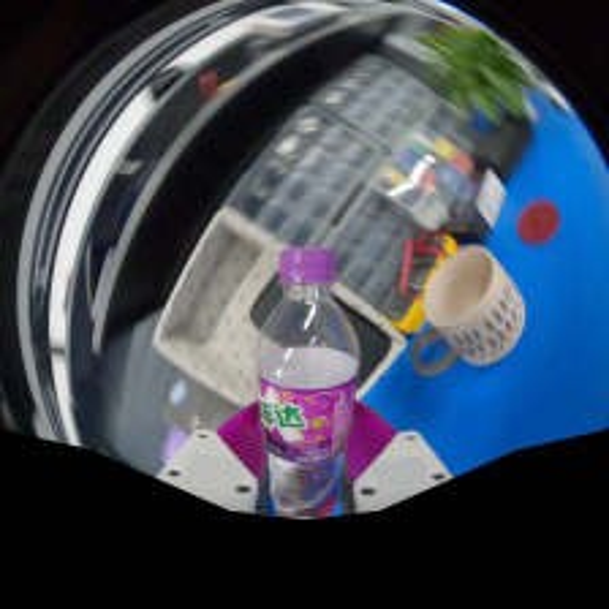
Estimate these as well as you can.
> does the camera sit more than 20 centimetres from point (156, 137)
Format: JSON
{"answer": true}
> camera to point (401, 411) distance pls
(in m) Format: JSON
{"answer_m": 0.276}
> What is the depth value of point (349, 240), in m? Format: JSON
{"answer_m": 0.406}
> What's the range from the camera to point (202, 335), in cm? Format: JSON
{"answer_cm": 41.5}
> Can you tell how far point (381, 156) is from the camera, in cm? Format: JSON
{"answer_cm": 36.9}
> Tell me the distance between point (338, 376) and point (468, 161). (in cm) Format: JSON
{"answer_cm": 47.8}
